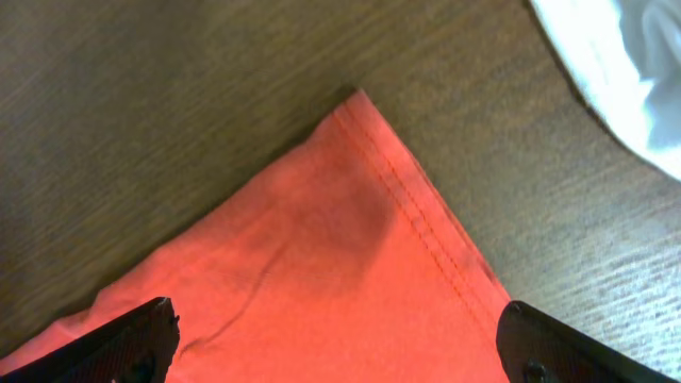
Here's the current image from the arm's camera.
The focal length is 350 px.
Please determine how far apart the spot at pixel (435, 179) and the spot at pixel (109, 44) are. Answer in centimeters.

About 16.6 cm.

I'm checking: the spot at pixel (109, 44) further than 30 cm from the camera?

No.

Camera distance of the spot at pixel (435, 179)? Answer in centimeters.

About 14.3 cm.

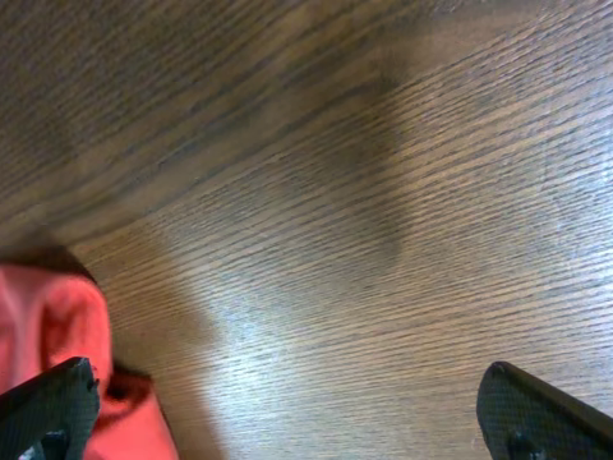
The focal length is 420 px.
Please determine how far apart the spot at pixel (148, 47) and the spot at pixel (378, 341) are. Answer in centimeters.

About 12.0 cm.

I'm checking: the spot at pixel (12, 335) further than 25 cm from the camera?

No.

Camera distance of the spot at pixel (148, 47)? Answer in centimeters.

About 11.7 cm.

